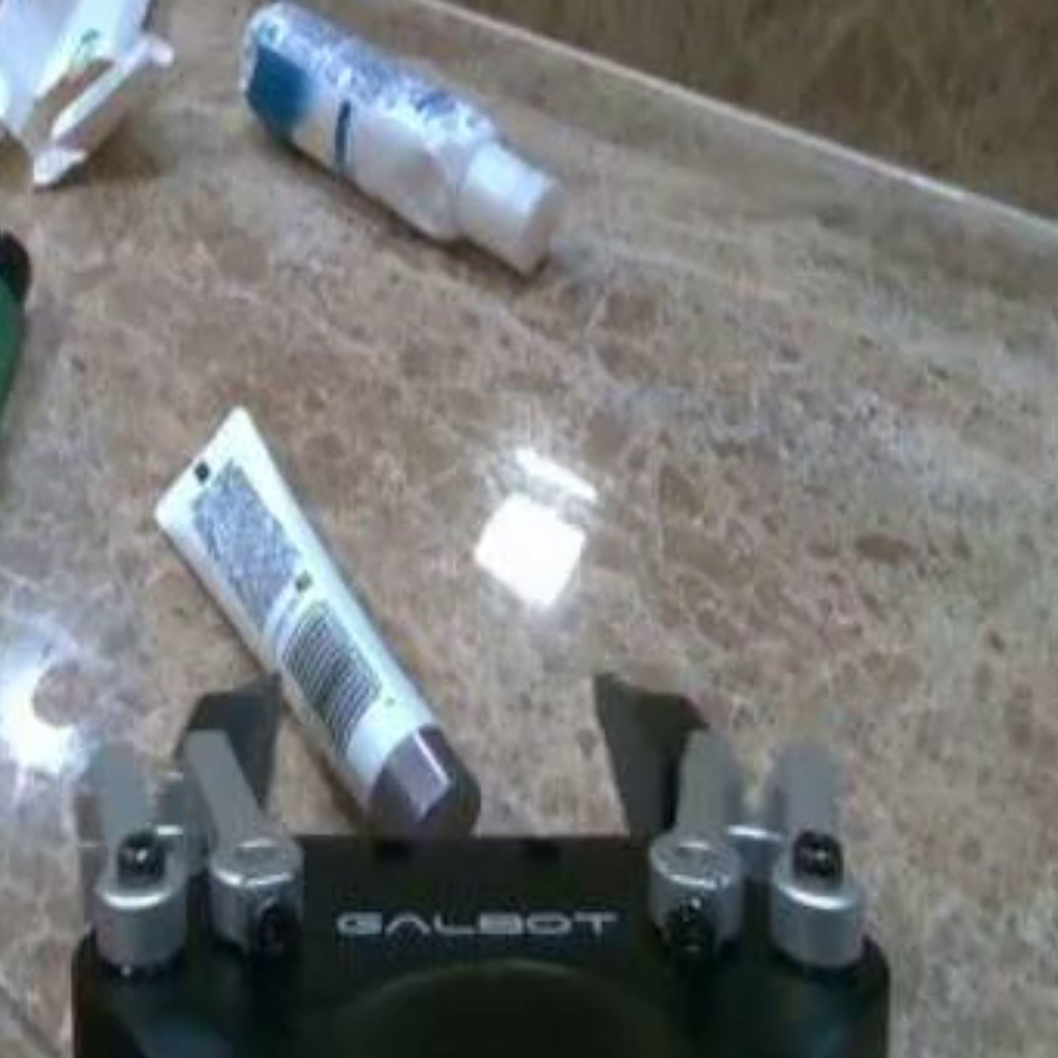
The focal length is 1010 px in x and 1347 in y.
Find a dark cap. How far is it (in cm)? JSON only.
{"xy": [426, 792], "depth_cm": 21.5}
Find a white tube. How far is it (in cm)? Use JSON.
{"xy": [234, 516], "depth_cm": 26.8}
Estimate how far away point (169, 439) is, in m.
0.308
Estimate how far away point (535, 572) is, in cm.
27.4
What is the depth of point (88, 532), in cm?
28.6
